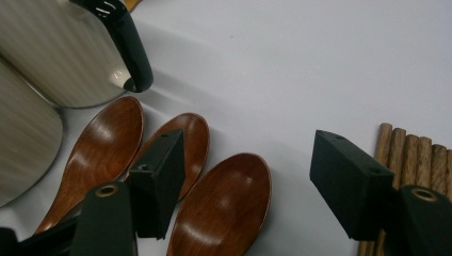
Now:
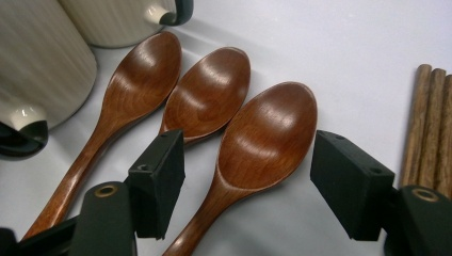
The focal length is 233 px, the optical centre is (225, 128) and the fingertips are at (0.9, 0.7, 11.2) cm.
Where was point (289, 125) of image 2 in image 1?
[244, 199]
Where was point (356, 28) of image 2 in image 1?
[322, 81]
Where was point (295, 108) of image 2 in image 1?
[251, 181]
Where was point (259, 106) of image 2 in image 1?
[216, 177]
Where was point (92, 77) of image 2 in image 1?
[59, 140]
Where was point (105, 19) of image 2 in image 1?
[68, 87]
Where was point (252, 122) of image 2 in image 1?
[209, 193]
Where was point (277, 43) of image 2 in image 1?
[244, 99]
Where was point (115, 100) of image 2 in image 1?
[77, 170]
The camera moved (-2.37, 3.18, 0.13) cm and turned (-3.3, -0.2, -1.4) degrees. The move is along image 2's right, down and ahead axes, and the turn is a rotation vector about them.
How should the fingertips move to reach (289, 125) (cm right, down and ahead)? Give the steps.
Match in image 1: (244, 199)
Lens distortion: small
Without the rotation = (244, 199) rotated by (3.3, 0.2, 1.4) degrees = (243, 185)
Parallax in y = 185 - 125 = 60 px
Pixels from centre = 185 - 128 = 57 px
Depth = (focal length * move down - pixels from centre * move ahead) / parallax = (233 * 3.18 - 57 * 0.13) / 60 = (740.94 - 7.41) / 60 = 733.53 / 60 = 12.2 cm
Right of the camera = (x - centre x) * depth / focal length = (289 - 225) * 12.2 / 233 = 3.4 cm
Down from the camera = (y - centre y) * depth / focal length = (125 - 128) * 12.2 / 233 = -0.2 cm
Offset = (right, down, depth) - fingertips = (3.4, -0.2, 12.2) - (0.9, 0.7, 11.2) = (2.5, -0.9, 1.0) cm
Between the fingers? maybe
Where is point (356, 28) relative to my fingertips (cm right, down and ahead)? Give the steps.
Match in image 1: (322, 81)
Lens distortion: small
Without the rotation = (322, 81) rotated by (3.3, 0.2, 1.4) degrees = (326, 69)
Parallax in y = 69 - 28 = 41 px
Pixels from centre = 69 - 128 = -59 px
Depth = (focal length * move down - pixels from centre * move ahead) / parallax = (233 * 3.18 - (-59) * 0.13) / 41 = (740.94 - (-7.67)) / 41 = 748.61 / 41 = 18.3 cm
Right of the camera = (x - centre x) * depth / focal length = (356 - 225) * 18.3 / 233 = 10.3 cm
Down from the camera = (y - centre y) * depth / focal length = (28 - 128) * 18.3 / 233 = -7.9 cm
Offset = (right, down, depth) - fingertips = (10.3, -7.9, 18.3) - (0.9, 0.7, 11.2) = (9.4, -8.6, 7.1) cm
Between the fingers? no
